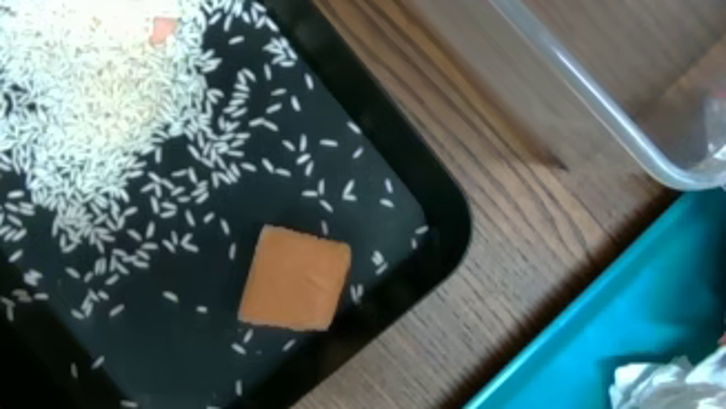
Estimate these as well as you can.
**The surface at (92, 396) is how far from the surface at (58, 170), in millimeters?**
96 mm

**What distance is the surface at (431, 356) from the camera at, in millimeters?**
314 mm

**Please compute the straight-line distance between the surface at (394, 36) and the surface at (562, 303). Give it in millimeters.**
137 mm

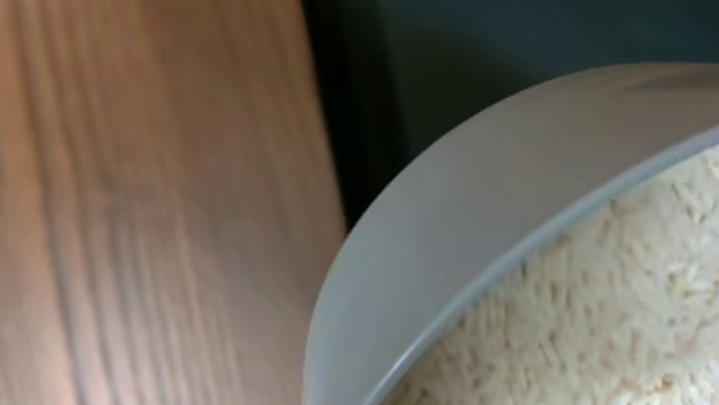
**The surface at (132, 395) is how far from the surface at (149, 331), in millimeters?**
30 mm

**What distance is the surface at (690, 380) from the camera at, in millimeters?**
128 mm

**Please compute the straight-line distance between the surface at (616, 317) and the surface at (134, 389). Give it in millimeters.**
230 mm

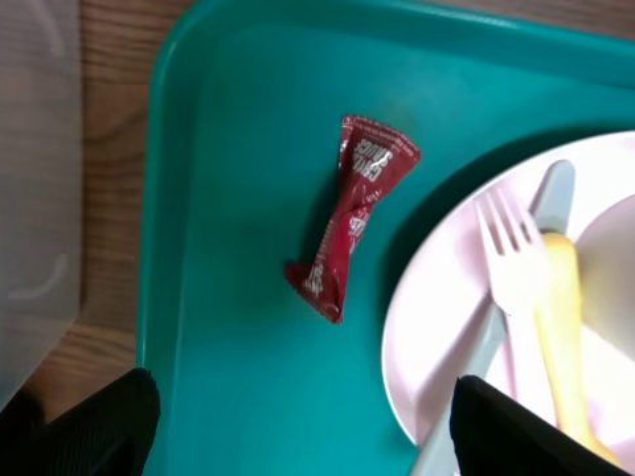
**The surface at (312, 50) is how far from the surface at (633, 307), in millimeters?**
157 mm

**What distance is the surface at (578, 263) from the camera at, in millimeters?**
187 mm

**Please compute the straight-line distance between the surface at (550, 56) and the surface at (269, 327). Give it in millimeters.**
167 mm

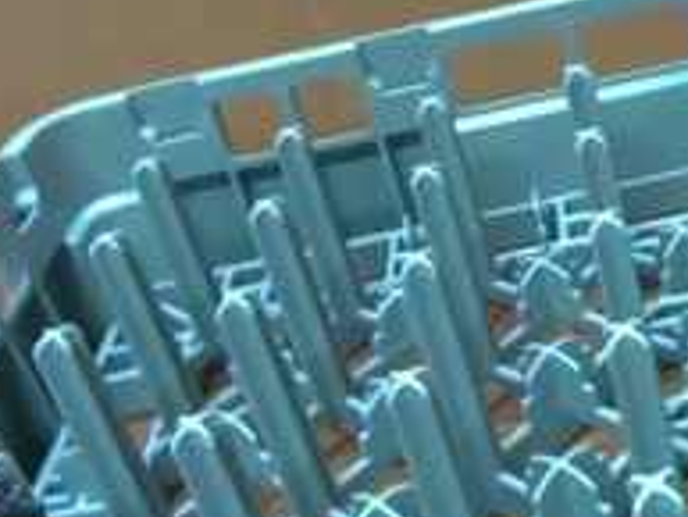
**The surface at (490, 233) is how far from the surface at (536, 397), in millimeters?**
115 mm

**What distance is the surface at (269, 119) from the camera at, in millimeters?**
486 mm

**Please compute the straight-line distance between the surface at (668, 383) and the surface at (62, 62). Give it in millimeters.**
397 mm

